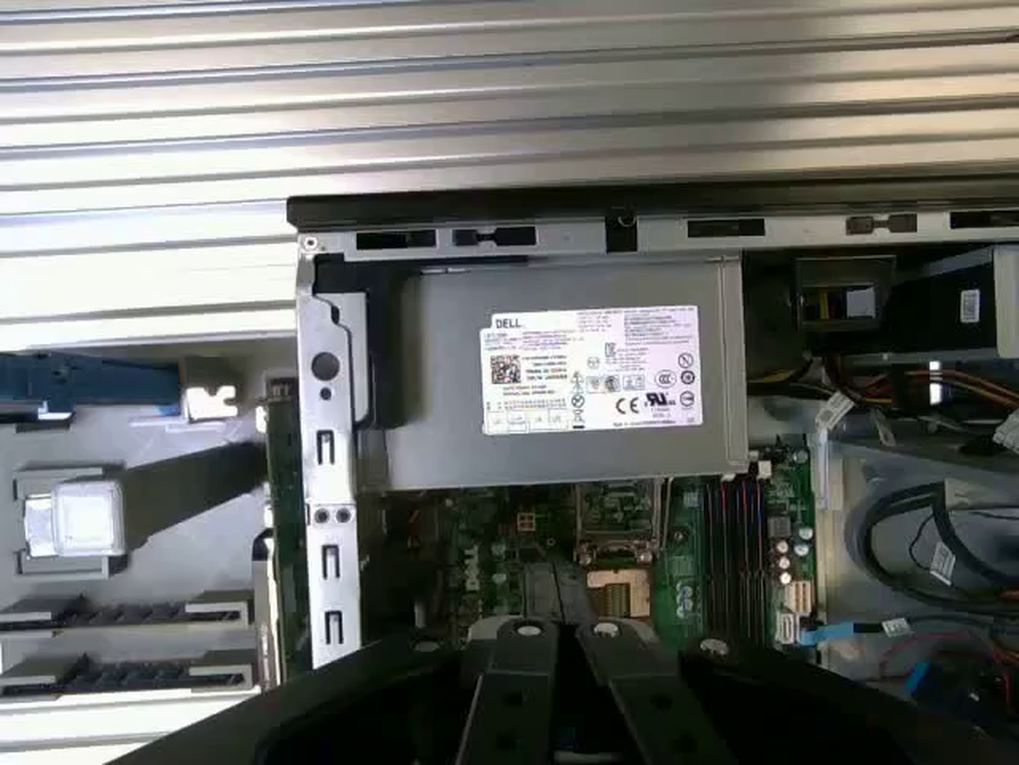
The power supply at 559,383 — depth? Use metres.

Roughly 0.223 m.

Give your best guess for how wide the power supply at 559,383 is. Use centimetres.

Just about 7.7 cm.

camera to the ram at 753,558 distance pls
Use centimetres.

Roughly 36.3 cm.

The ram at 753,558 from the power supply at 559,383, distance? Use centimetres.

About 21.2 cm apart.

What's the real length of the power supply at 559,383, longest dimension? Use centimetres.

12.1 cm end to end.

